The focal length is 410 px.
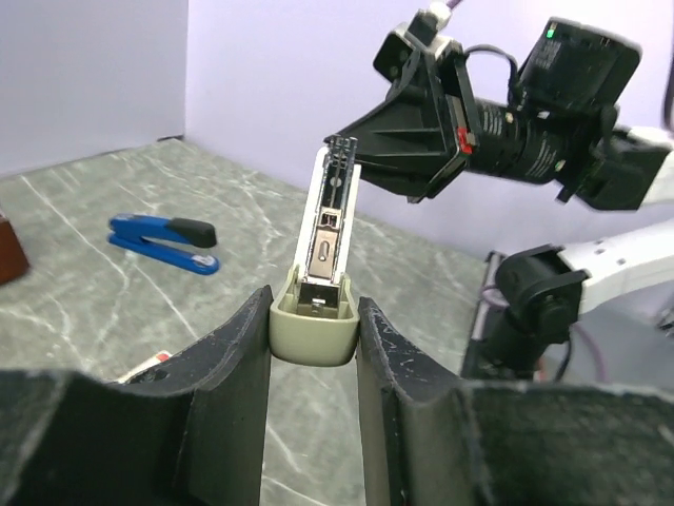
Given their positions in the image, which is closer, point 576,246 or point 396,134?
point 396,134

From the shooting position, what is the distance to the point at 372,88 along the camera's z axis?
2.368 ft

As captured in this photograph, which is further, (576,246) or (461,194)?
(461,194)

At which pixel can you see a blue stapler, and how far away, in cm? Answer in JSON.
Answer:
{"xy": [152, 227], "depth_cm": 51.9}

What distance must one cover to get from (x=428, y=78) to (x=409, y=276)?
1.239 ft

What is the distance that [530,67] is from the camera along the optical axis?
0.302m

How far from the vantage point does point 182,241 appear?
0.518m

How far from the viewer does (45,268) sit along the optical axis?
0.479 meters

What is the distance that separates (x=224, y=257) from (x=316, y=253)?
43.8 cm

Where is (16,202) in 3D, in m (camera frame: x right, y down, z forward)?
(-0.449, -0.074, 0.573)

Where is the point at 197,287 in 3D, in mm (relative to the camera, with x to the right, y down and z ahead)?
(-171, 39, 510)

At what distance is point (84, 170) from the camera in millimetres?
694

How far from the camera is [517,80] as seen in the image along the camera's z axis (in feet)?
1.023

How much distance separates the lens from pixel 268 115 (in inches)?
32.69

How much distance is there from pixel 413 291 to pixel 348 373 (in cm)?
20.1

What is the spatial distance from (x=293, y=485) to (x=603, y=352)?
0.478 metres

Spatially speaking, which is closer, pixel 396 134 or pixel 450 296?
pixel 396 134

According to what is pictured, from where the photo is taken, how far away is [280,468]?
0.342 m
